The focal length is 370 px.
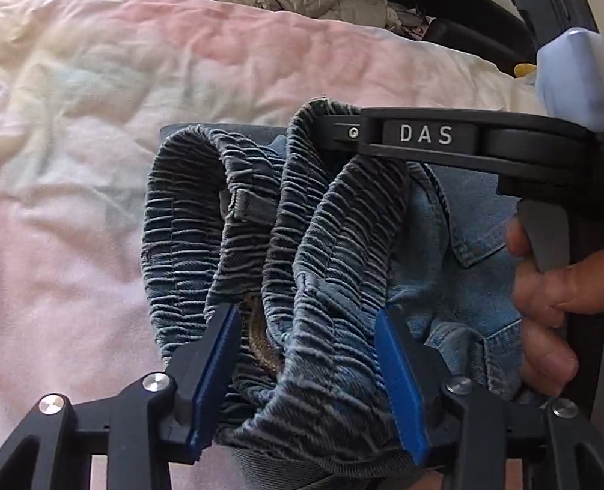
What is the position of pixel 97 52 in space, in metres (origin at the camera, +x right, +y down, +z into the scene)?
(-0.180, -0.164, 0.253)

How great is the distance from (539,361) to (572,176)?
0.270ft

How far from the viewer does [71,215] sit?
0.593 ft

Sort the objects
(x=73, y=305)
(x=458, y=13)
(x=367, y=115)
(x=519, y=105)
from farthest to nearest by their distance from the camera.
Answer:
(x=458, y=13) → (x=519, y=105) → (x=73, y=305) → (x=367, y=115)

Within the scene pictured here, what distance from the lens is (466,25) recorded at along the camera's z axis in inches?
53.87

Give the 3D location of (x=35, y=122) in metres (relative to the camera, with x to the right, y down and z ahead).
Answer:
(-0.188, -0.083, 0.199)

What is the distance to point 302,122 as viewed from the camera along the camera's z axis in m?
0.154

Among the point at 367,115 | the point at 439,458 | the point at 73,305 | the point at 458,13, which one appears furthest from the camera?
the point at 458,13

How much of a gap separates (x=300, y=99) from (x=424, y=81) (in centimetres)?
22.2

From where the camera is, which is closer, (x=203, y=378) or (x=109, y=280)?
(x=203, y=378)

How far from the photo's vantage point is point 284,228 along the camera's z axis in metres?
0.140

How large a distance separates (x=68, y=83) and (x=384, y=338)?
28.7cm

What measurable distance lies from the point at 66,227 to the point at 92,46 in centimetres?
19.1

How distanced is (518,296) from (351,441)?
0.086 m

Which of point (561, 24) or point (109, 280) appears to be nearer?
point (561, 24)

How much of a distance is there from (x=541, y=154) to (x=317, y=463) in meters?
0.116

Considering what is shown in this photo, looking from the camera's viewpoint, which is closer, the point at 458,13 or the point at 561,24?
the point at 561,24

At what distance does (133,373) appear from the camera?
5.87 inches

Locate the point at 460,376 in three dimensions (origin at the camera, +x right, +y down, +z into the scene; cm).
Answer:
(3.8, 3.3, 8.0)

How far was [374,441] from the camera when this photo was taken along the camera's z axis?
0.108m

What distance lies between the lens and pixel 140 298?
17.4cm

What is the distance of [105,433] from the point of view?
0.067 metres

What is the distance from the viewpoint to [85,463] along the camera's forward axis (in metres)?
0.064
